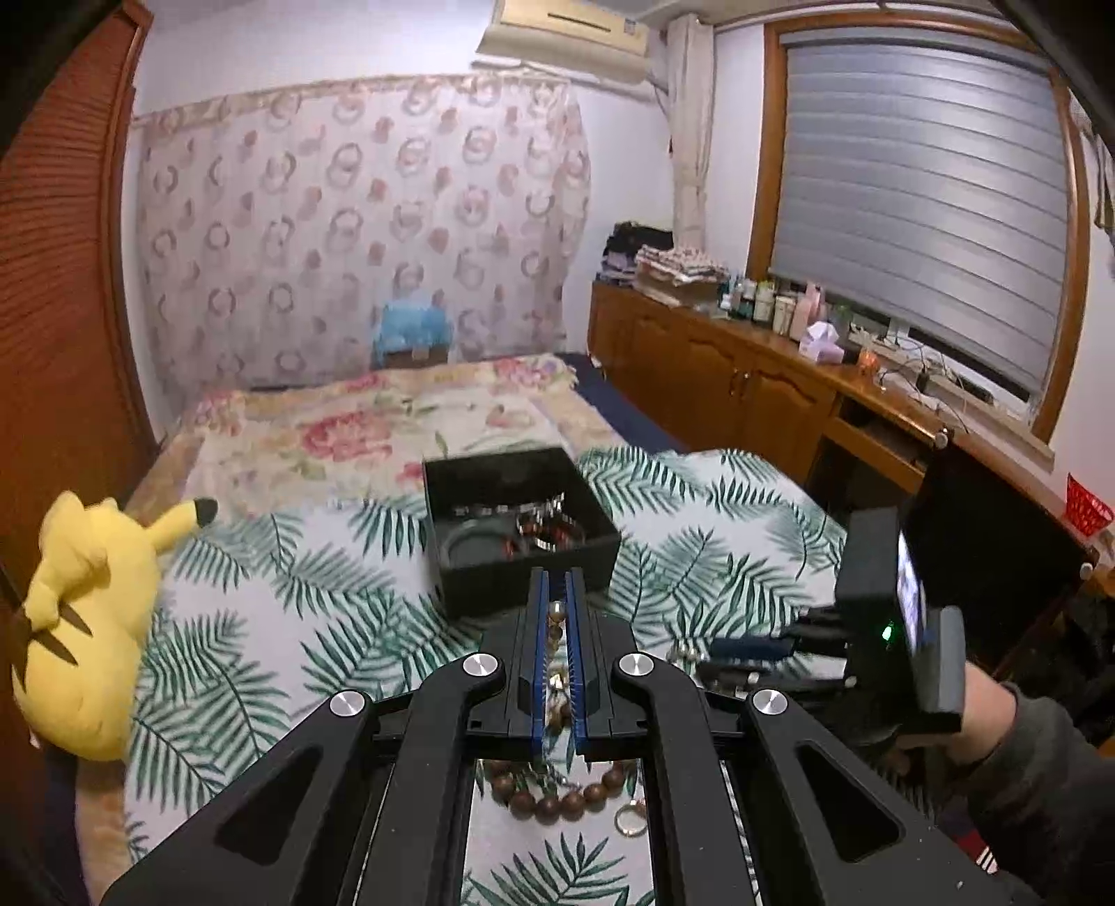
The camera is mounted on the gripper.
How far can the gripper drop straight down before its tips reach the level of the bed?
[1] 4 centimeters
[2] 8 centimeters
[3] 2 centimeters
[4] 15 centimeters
[4] 15 centimeters
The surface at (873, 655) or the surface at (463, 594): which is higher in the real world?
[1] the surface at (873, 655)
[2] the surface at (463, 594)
[1] the surface at (873, 655)
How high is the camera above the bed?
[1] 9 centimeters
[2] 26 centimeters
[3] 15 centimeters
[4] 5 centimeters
[2] 26 centimeters
